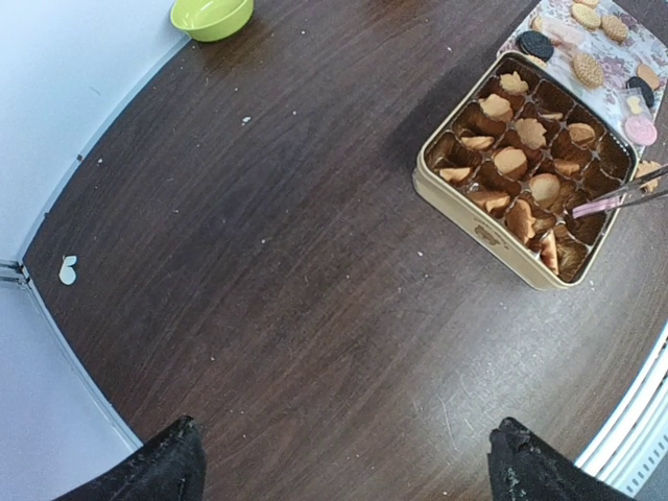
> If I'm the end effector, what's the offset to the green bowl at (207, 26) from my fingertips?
left: 16.5 centimeters, up: 20.3 centimeters, forward: 35.0 centimeters
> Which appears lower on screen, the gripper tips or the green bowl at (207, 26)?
the gripper tips
